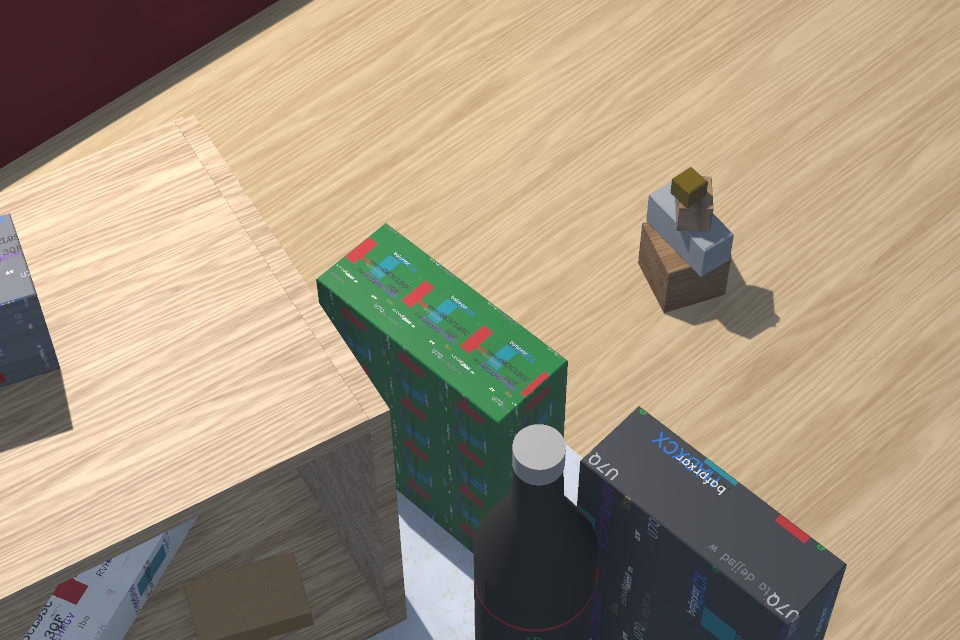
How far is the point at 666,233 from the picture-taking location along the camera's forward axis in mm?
1458

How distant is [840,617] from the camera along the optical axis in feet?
4.388

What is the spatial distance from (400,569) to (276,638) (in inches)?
4.30

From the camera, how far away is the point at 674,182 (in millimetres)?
1399

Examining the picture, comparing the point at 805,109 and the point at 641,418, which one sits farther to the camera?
the point at 805,109

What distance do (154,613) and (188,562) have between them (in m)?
0.045

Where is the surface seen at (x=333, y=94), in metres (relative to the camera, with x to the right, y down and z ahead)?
(-0.125, -0.193, 1.627)

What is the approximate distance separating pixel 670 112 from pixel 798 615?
2.033 ft

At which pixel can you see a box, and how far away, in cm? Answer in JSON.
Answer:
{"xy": [250, 601], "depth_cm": 130.8}

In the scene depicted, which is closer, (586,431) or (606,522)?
(606,522)

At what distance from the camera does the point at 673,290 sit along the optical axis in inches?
57.85

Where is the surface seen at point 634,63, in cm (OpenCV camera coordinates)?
(13.4, -22.2, 164.6)

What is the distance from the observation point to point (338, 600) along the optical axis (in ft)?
4.371

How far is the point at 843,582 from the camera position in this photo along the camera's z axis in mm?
1353

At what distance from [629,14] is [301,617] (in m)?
0.655

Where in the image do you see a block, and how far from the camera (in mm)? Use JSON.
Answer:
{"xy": [689, 243], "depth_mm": 1433}

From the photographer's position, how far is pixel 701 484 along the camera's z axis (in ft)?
3.773

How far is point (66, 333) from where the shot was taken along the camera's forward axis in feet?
3.778
